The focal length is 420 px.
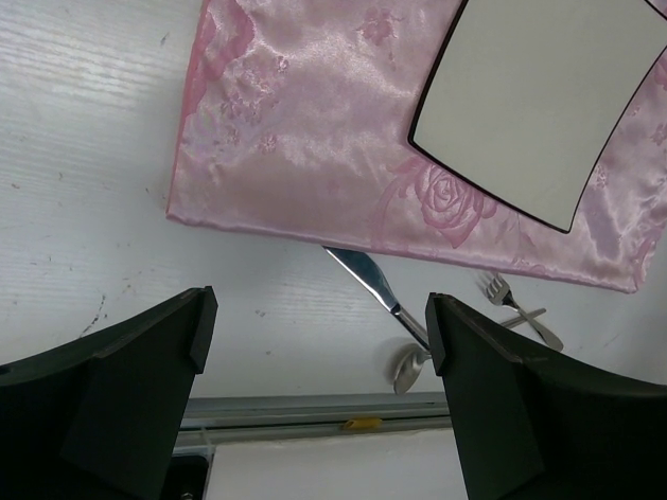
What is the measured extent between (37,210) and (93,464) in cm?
24.7

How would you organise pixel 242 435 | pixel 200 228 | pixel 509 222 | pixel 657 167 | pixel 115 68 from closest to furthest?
1. pixel 115 68
2. pixel 200 228
3. pixel 242 435
4. pixel 509 222
5. pixel 657 167

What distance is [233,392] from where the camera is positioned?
36.6cm

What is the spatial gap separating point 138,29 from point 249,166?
4.24 inches

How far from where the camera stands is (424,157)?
35.4cm

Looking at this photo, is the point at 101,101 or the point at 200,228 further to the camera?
the point at 200,228

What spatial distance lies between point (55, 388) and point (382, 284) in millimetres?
327

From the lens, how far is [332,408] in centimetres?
41.3

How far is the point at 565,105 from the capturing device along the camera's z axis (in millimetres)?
385

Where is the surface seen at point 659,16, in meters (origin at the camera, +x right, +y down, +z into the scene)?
(0.303, -0.218, 0.386)

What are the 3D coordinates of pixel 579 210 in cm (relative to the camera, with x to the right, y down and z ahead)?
(26.2, -4.2, 44.0)

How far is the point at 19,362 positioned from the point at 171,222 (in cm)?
23.3

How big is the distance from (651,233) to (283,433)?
1.573 feet

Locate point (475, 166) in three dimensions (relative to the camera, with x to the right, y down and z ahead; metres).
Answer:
(0.128, -0.075, 0.373)

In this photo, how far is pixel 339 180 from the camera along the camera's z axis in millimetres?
331

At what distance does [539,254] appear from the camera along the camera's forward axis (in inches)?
17.11

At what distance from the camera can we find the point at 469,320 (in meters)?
0.113

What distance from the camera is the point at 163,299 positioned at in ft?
1.041

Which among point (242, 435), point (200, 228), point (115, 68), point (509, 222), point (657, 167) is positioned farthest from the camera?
point (657, 167)

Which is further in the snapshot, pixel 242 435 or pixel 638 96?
pixel 638 96

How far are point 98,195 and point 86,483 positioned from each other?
0.241m

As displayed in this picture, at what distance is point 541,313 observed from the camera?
1.552 feet
